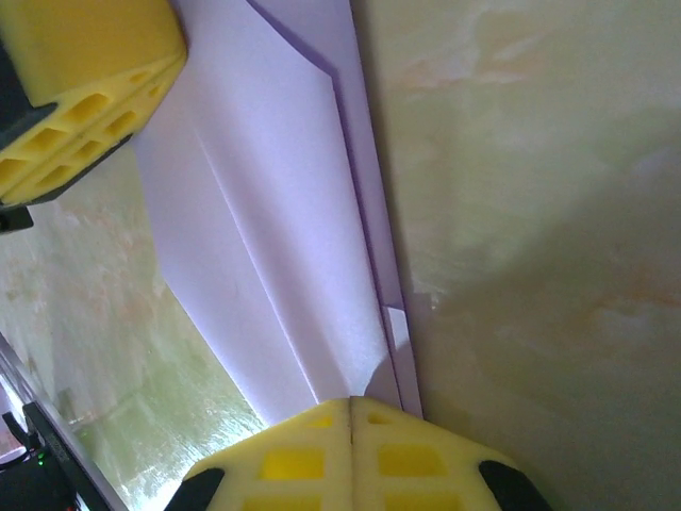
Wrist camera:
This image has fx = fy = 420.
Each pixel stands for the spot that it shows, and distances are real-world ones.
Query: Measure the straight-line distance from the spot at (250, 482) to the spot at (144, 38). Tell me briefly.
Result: Around 93 millimeters.
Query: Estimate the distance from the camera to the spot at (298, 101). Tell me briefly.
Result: Roughly 79 millimeters.
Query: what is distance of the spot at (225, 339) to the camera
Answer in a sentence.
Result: The camera is 126 millimeters from the spot at (225, 339).
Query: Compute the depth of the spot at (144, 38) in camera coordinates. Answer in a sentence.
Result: Its depth is about 92 millimeters.
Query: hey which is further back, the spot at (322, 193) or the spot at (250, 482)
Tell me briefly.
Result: Looks like the spot at (322, 193).
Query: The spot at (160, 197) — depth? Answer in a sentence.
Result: That's 132 millimeters.
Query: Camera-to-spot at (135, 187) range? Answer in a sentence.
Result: It's about 143 millimeters away.
